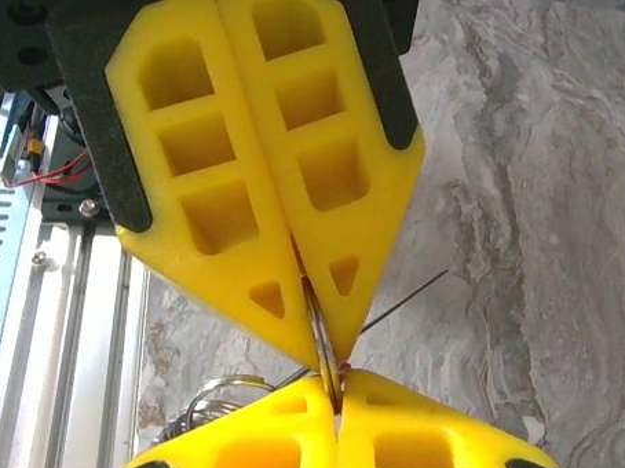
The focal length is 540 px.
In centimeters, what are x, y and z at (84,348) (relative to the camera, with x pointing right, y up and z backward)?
(-15.6, -7.8, -37.9)

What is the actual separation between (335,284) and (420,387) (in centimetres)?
35.3

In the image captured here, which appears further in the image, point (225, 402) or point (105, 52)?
point (225, 402)

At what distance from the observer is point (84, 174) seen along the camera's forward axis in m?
0.425

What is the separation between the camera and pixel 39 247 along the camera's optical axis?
0.403m

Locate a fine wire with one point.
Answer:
[402, 298]

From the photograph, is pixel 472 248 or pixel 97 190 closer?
pixel 97 190

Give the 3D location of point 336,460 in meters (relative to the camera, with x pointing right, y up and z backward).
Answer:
(0.003, -0.027, -0.066)

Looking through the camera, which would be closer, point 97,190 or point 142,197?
point 142,197

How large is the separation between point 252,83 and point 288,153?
0.012m

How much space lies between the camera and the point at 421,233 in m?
0.475

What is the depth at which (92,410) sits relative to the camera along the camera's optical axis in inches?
14.27

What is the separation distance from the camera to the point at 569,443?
0.416 metres

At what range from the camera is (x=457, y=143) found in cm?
53.2

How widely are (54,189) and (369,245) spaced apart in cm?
39.4

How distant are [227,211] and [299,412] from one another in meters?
0.033

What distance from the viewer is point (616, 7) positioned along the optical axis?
0.775 meters

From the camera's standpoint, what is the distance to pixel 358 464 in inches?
2.57
